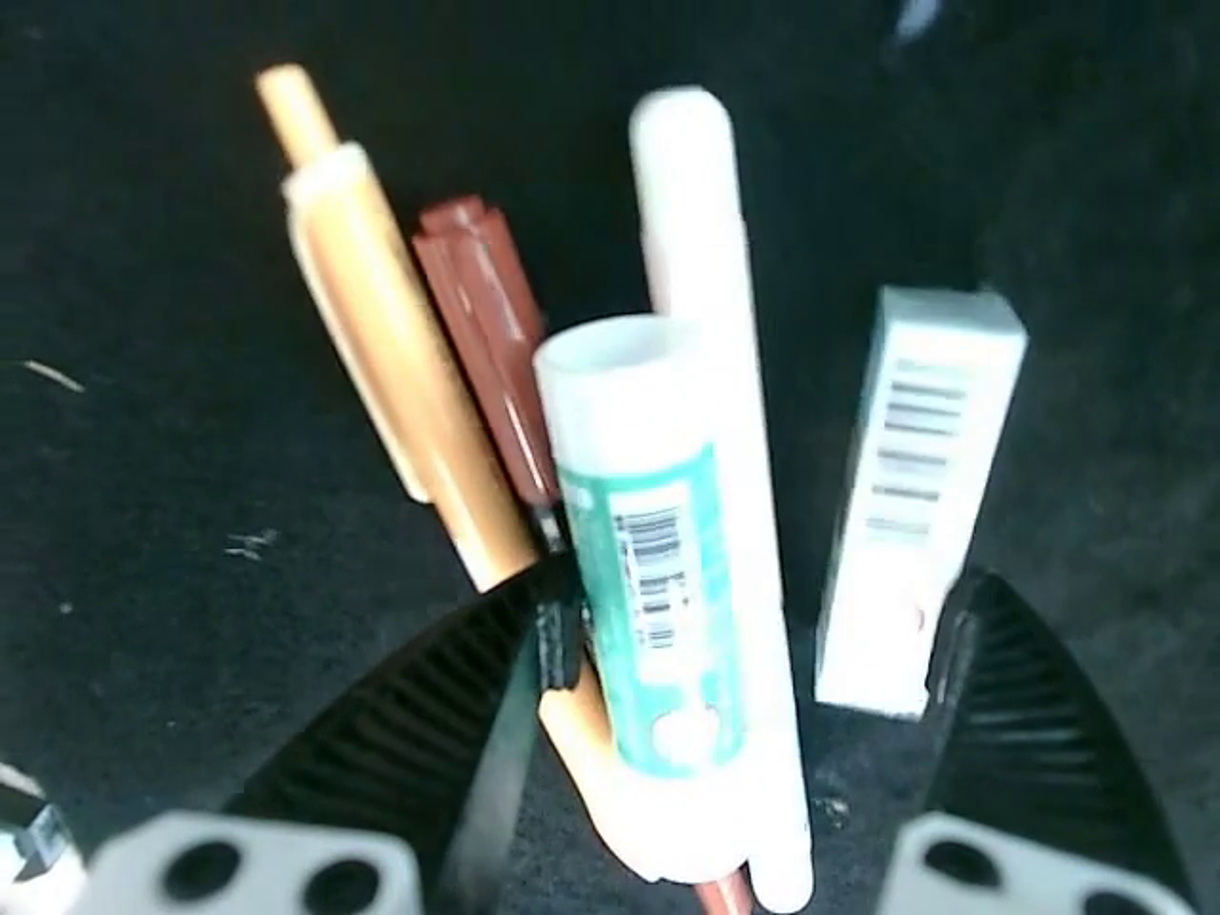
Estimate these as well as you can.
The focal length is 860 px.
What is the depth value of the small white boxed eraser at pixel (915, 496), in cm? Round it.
Roughly 12 cm from the viewpoint.
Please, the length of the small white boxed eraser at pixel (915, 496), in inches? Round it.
close to 3 in
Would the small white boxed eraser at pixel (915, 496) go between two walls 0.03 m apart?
Yes.
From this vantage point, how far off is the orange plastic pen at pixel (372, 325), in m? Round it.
Close to 0.12 m.
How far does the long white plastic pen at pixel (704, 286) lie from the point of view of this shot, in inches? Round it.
4 in, roughly.
